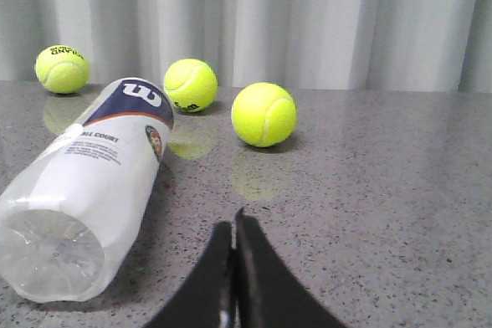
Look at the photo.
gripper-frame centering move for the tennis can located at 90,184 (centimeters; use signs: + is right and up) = -7.6, -2.8
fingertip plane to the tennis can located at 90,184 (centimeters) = 9.4
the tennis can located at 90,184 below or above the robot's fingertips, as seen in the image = above
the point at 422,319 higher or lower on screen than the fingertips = lower
